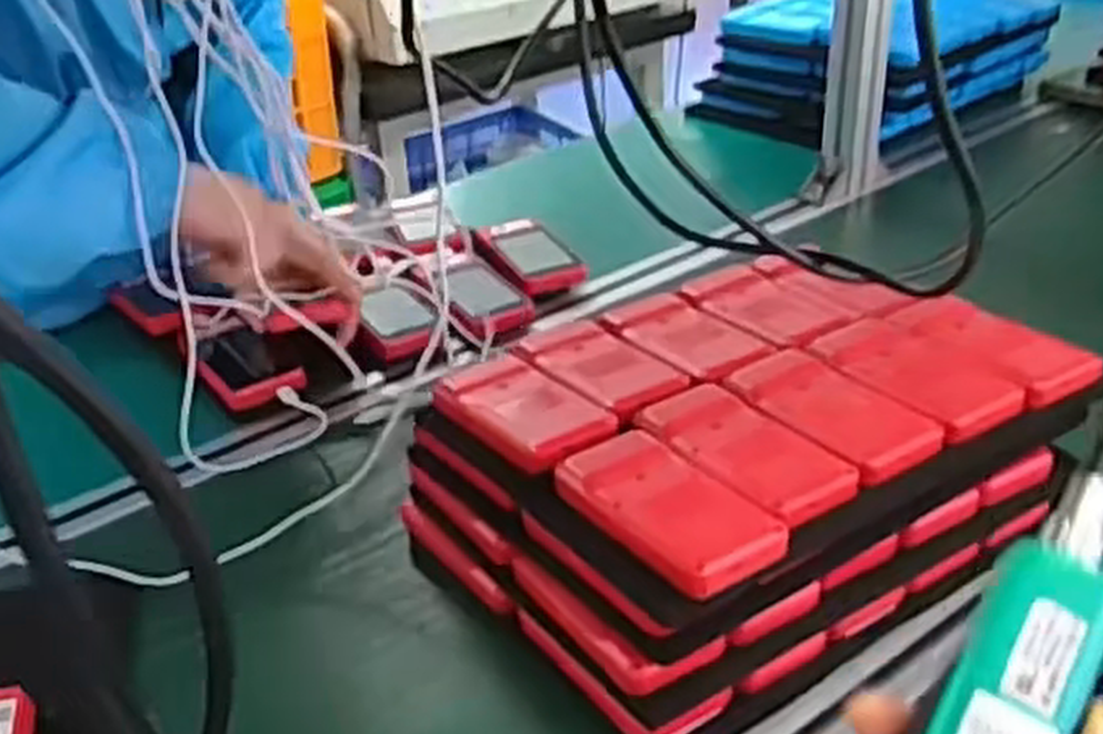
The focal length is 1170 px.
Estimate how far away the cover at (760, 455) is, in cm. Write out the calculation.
Opposite edges: (668, 397), (833, 508)
Actual size ≈ 10.8 cm
Size in the image = √((833 − 668)² + (508 − 397)²) = 199 px
Depth = focal length × actual size ÷ size in the image = 1170 × 10.8 ÷ 199 = 63.5 cm
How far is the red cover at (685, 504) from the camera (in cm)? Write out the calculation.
Opposite edges: (575, 453), (756, 573)
Actual size ≈ 11.0 cm
Size in the image = √((756 − 575)² + (573 − 453)²) = 217 px
Depth = focal length × actual size ÷ size in the image = 1170 × 11.0 ÷ 217 = 59.3 cm
